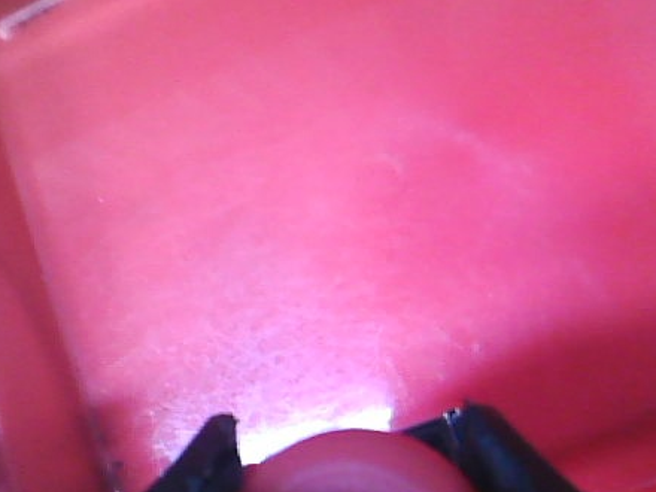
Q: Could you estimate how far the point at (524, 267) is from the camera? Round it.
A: The camera is 8 in from the point at (524, 267).
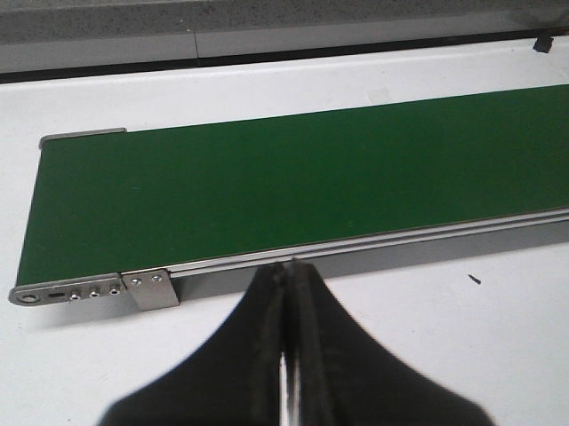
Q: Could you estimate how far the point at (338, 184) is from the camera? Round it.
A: The camera is 15 in from the point at (338, 184).
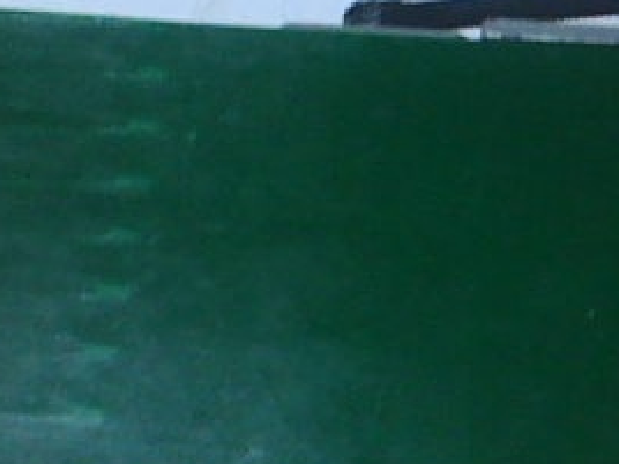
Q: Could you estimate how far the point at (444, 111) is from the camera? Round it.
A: The camera is 10 in from the point at (444, 111).
